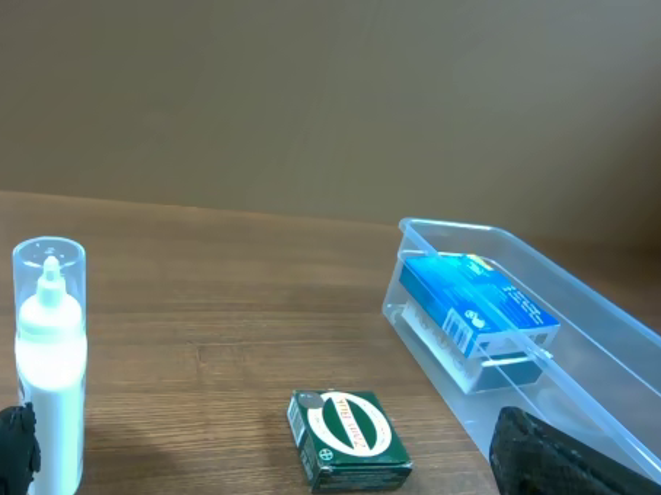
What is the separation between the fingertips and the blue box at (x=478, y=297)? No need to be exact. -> approx. 34 cm
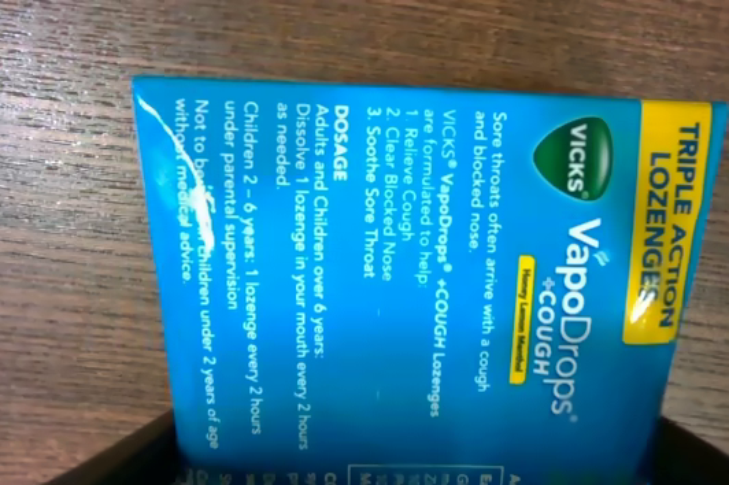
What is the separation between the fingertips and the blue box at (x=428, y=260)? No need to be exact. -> approx. 5 cm
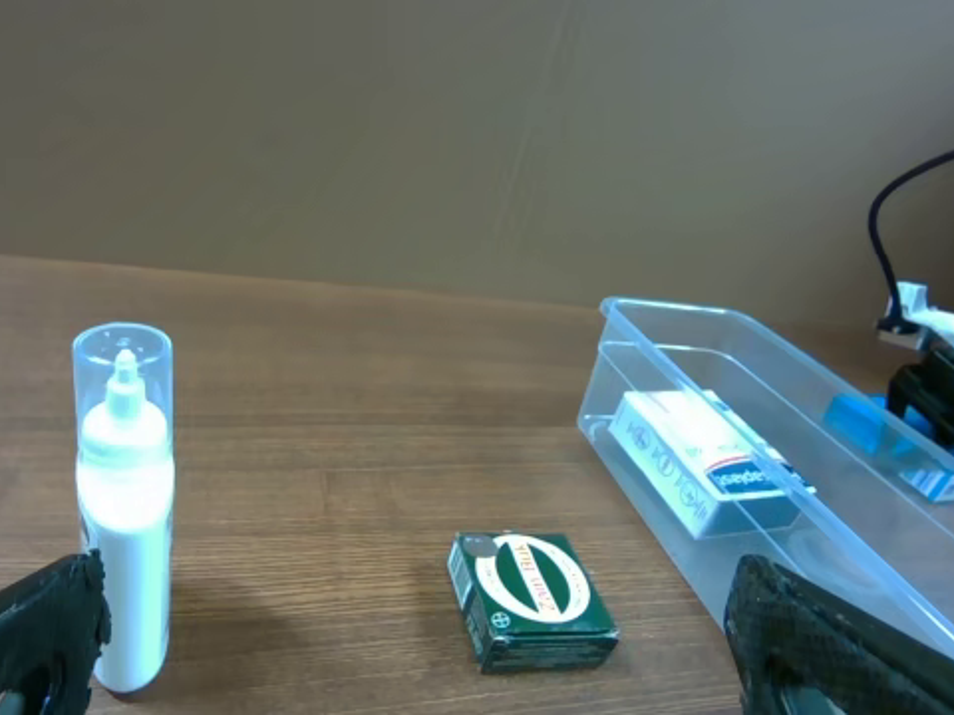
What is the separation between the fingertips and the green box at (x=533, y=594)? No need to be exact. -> approx. 22 cm
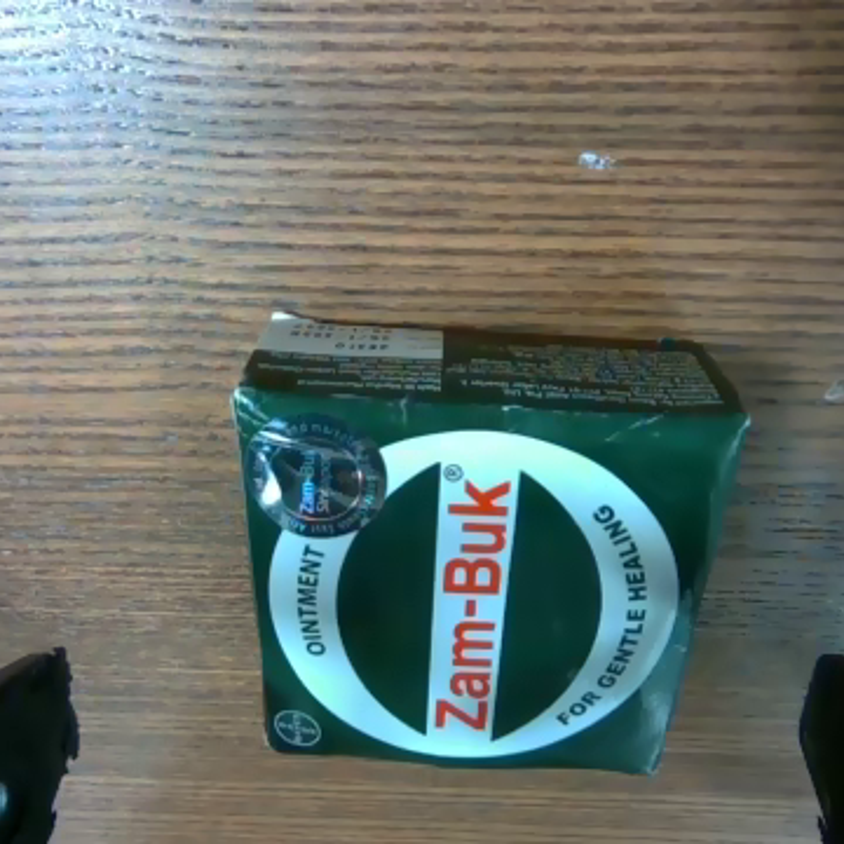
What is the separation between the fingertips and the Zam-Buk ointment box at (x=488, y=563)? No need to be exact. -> approx. 2 cm
